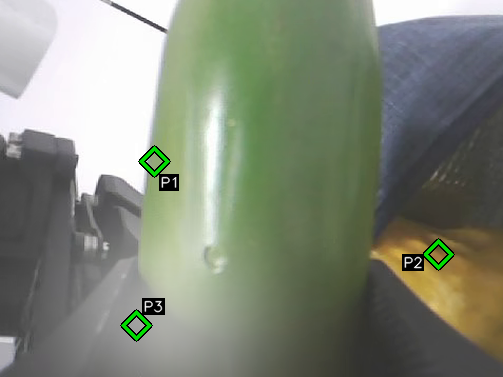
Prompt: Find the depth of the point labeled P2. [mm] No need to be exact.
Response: about 190 mm

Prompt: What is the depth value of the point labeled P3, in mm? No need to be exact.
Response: about 100 mm

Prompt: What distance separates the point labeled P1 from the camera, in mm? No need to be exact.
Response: about 97 mm

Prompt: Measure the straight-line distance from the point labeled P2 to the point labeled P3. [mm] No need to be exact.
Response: about 127 mm

